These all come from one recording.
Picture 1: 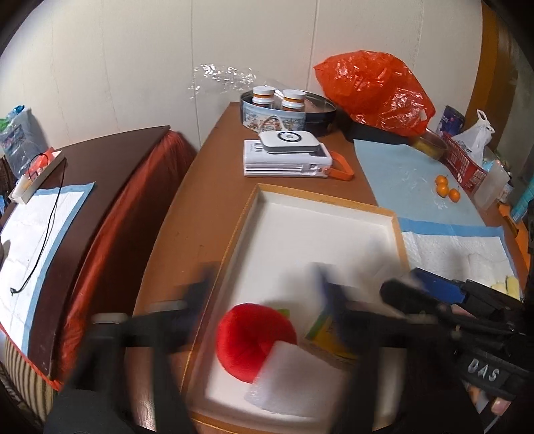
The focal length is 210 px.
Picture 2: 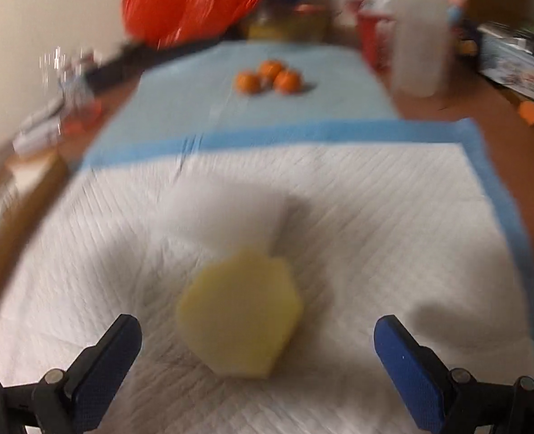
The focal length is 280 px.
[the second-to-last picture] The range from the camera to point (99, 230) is 0.335 m.
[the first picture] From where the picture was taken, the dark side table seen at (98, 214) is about 0.352 m away.
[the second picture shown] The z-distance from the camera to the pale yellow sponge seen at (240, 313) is 0.131 m.
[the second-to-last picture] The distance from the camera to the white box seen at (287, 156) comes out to 0.316 m.
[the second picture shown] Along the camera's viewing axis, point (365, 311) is 0.146 m out.
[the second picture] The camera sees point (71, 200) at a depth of 0.251 m.
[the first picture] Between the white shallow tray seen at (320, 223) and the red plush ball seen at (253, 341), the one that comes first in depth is the red plush ball.
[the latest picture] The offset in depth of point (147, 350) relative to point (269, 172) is -0.085 m.
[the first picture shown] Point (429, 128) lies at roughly 0.597 m from the camera.
